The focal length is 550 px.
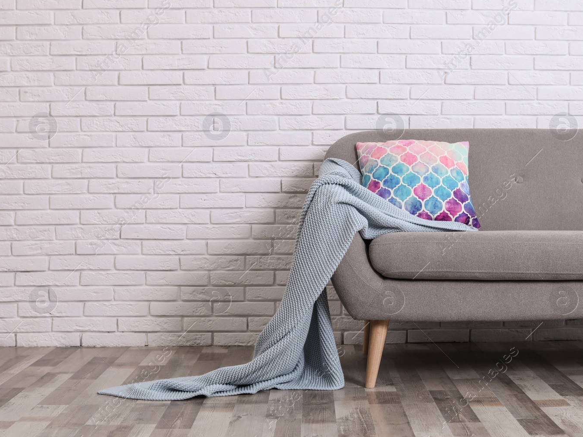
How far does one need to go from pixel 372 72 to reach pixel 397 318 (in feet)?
3.91

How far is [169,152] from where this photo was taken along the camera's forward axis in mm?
2453

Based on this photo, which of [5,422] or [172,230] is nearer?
[5,422]

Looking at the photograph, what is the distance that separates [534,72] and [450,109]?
1.37 feet

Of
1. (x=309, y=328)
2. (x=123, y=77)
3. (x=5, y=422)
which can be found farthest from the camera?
(x=123, y=77)

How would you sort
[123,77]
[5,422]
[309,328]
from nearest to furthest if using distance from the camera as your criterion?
[5,422] < [309,328] < [123,77]

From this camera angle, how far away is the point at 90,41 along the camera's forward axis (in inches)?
96.0

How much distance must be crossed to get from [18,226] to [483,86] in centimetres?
217

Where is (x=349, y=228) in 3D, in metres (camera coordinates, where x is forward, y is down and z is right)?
(1.76, 0.03, 0.19)

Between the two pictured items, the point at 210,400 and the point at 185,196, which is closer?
the point at 210,400

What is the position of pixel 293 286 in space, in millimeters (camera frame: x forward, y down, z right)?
(1811, 223, 8)

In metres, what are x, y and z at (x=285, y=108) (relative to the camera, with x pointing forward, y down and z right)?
(2.46, -0.49, -0.03)

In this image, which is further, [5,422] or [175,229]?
[175,229]

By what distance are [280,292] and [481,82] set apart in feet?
4.30

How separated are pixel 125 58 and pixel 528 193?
1.83 meters

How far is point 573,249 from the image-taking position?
173 cm

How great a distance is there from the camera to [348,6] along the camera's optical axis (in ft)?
7.98

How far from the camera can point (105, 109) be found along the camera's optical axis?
2.45 metres

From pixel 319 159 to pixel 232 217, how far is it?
469 mm

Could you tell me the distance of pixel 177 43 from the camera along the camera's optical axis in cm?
244

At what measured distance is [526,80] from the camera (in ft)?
8.10

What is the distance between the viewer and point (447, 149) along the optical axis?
2.18m

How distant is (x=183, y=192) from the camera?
2.46 metres
